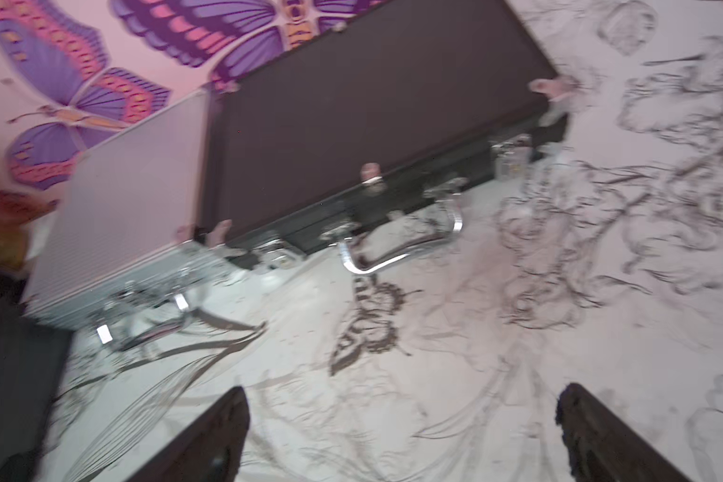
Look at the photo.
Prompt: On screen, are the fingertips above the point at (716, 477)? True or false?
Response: True.

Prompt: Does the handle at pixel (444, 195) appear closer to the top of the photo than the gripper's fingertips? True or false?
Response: True.

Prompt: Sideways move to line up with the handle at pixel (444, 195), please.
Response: 31 mm to the right.

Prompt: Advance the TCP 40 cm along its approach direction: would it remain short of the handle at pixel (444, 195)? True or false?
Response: False.

